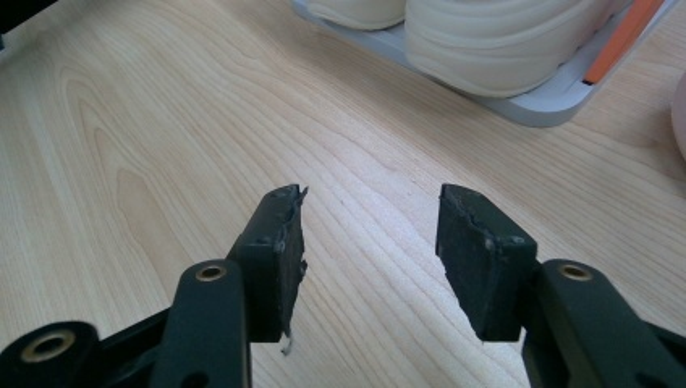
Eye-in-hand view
[request] Estimate the camera's range to the spot at (390, 277).
[reply] 6.7 inches
[request] Based on this photo, what's the distance between the spot at (358, 147) and the spot at (390, 277)?
[reply] 3.2 inches
[request] The spot at (241, 78) is how far from the camera?
[reply] 10.5 inches
